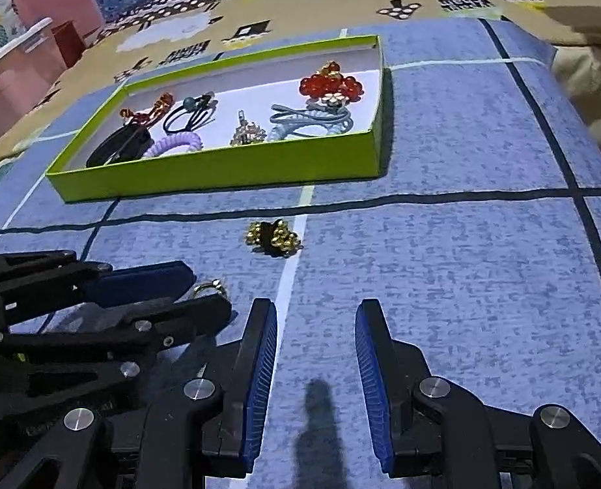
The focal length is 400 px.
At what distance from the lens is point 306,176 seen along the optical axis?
242mm

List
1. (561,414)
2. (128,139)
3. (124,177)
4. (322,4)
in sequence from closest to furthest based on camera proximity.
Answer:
1. (561,414)
2. (124,177)
3. (128,139)
4. (322,4)

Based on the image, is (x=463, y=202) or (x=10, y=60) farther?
(x=10, y=60)

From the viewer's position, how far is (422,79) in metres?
0.293

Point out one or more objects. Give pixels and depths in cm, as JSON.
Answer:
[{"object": "gold-and-black ornament", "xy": [274, 237], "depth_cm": 20.8}, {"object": "green tray", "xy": [219, 170], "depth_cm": 25.0}]

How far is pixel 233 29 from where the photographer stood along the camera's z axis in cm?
75.1

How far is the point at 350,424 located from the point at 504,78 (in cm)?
27.4

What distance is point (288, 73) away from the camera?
0.343m

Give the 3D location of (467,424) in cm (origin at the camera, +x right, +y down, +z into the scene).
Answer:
(3.2, 3.5, 6.7)

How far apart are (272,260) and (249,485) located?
114mm

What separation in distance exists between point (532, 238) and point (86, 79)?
3.215 ft

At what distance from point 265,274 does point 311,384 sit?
0.220 feet

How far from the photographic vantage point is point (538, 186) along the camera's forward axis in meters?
0.192

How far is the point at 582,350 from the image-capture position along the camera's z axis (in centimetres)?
13.1

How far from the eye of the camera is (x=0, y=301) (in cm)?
13.8

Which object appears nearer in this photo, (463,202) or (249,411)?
(249,411)

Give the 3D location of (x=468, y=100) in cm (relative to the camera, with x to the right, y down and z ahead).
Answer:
(12.2, -10.3, 26.0)

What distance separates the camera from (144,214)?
264mm
